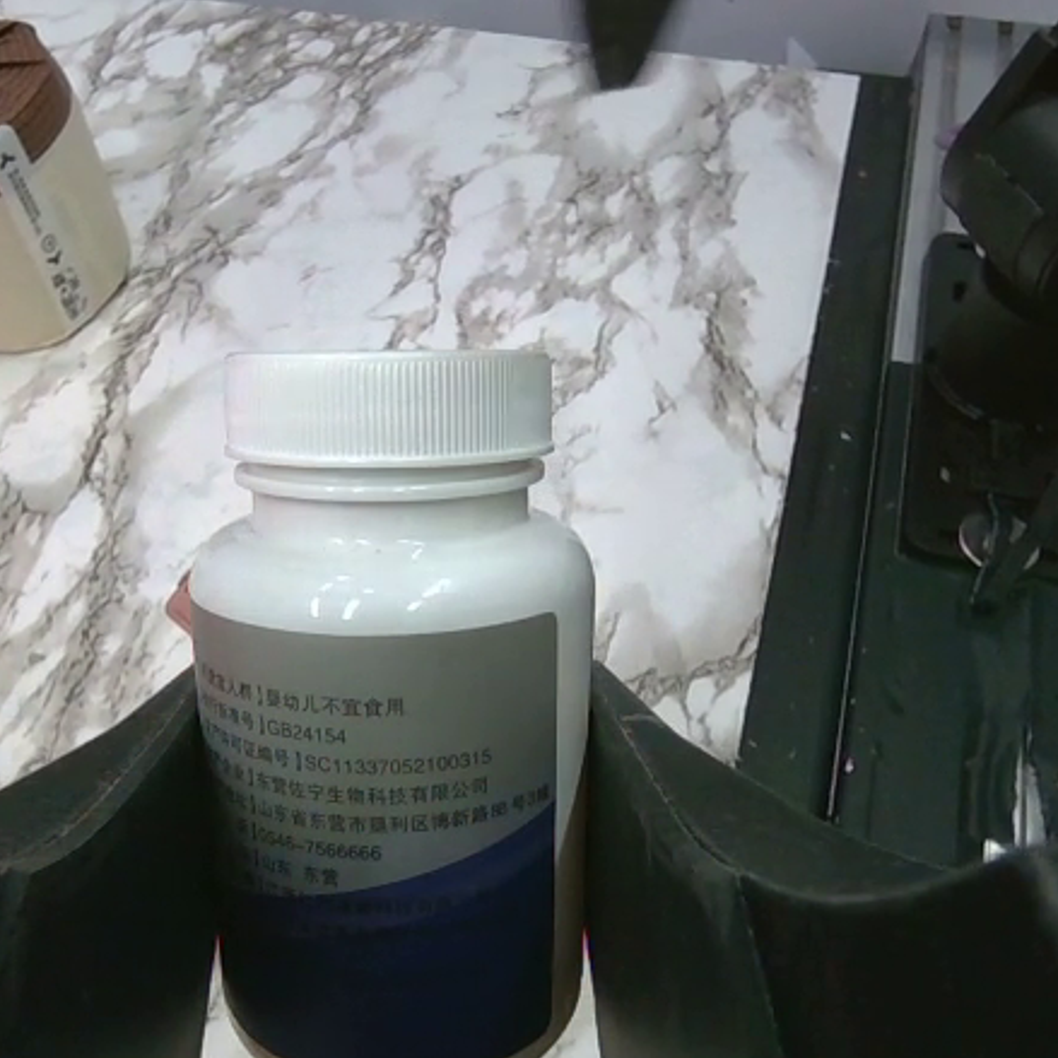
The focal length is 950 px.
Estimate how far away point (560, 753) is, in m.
0.11
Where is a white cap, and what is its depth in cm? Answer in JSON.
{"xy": [396, 408], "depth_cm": 9.6}
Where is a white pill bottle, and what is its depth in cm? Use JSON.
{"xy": [396, 615], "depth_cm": 9.5}
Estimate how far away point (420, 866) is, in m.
0.10
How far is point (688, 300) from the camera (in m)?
0.47
